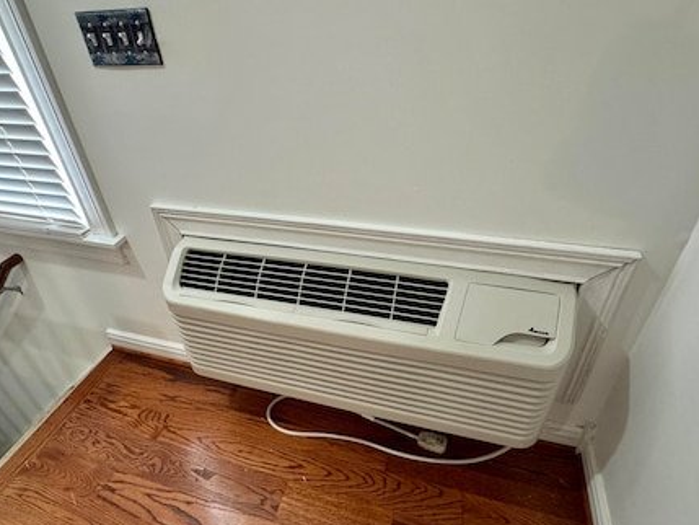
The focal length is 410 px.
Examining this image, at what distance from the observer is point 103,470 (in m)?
1.26

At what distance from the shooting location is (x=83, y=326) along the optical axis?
166 centimetres

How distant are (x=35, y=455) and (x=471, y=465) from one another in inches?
56.0

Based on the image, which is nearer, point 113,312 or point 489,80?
point 489,80

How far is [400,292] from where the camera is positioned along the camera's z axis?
39.2 inches

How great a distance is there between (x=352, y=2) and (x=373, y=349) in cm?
73

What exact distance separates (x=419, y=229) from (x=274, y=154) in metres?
0.40

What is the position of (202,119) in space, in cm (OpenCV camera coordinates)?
(-37, -35, 100)

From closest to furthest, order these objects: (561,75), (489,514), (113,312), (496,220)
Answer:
(561,75), (496,220), (489,514), (113,312)

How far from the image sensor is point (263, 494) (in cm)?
118

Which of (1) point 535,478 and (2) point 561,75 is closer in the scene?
(2) point 561,75

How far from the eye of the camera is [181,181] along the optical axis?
3.69ft

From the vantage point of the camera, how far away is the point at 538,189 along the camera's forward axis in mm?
891

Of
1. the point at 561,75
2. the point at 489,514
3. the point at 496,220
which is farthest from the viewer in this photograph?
the point at 489,514

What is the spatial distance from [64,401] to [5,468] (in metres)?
0.27

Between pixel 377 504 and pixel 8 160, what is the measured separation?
1.51 meters

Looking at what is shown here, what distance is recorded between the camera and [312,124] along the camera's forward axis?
0.94 metres

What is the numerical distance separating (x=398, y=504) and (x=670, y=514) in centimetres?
63

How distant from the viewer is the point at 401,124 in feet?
2.91

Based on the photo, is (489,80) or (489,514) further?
(489,514)

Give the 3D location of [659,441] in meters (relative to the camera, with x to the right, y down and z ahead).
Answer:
(0.61, 0.36, 0.86)

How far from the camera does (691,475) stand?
73 cm

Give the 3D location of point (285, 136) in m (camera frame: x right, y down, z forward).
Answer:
(-0.16, -0.30, 0.97)
